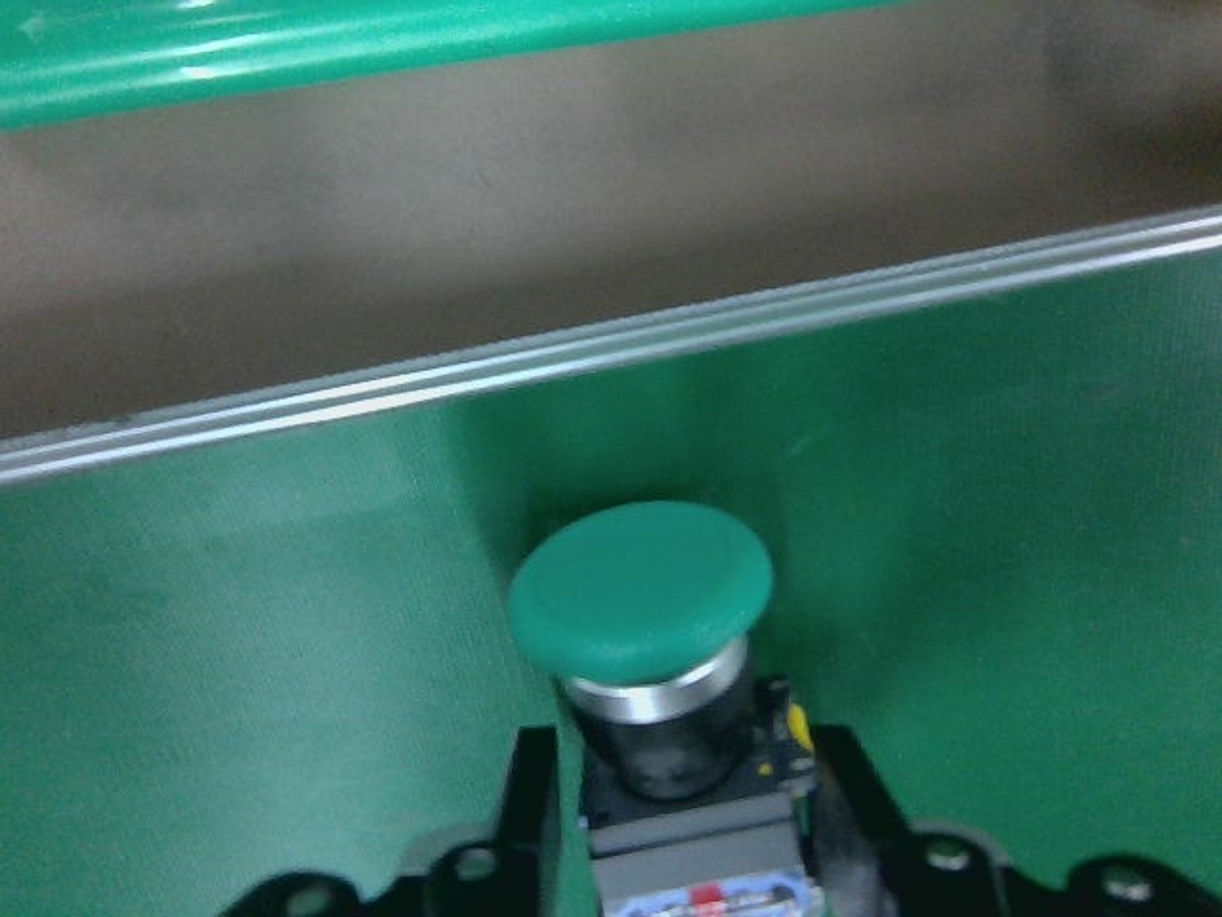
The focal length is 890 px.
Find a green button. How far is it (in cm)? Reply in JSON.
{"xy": [638, 591], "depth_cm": 13.2}
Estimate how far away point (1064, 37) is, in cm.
19.1
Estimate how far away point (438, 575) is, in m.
0.153
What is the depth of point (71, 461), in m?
0.142
